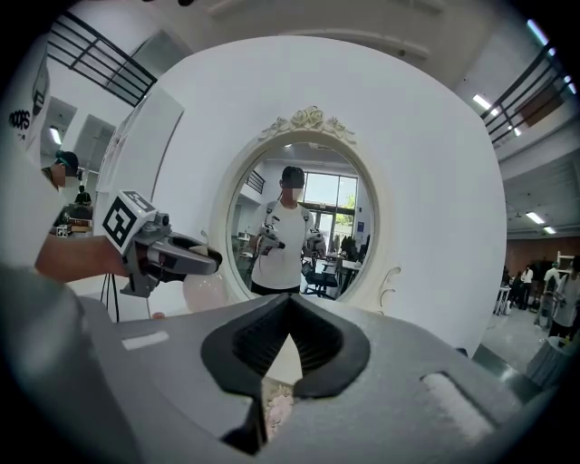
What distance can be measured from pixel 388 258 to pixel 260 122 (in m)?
0.58

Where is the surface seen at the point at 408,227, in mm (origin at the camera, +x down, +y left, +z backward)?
(-8, -310, -295)

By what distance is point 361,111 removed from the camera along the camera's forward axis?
12.88 inches

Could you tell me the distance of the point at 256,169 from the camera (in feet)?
1.41

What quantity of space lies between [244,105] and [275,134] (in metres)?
0.26

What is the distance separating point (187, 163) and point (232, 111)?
0.30 metres

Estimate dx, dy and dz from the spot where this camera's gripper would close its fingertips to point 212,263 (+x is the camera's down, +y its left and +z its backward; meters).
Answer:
(-0.002, 0.113, -0.086)

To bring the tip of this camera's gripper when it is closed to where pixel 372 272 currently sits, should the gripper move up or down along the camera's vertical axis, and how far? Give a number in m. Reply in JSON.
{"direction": "down", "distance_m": 0.054}

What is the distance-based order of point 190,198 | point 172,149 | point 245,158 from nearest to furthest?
1. point 245,158
2. point 190,198
3. point 172,149

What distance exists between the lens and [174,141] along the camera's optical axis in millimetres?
560

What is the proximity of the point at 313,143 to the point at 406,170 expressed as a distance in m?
0.29

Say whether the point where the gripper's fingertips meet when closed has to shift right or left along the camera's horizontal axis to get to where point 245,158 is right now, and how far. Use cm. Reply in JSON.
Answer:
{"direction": "left", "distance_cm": 13.7}

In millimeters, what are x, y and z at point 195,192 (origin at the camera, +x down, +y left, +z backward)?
(-146, 370, -463)

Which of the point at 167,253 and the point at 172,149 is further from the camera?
the point at 172,149

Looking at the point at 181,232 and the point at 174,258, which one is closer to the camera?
the point at 174,258

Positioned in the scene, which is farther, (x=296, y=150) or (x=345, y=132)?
(x=296, y=150)

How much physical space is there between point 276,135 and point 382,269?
48.9cm

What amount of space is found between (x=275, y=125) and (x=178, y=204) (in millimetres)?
498

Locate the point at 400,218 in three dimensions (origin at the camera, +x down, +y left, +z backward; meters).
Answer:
(-0.029, -0.285, -0.300)

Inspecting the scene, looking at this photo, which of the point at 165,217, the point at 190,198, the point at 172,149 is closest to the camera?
the point at 165,217

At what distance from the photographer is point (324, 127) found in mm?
340

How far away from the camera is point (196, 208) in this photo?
1.494ft

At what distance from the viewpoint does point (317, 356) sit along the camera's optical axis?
0.07 metres

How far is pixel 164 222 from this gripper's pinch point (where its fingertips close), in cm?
23.7

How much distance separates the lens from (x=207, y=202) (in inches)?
17.30

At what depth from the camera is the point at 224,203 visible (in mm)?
414

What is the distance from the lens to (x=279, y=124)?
36.8 cm
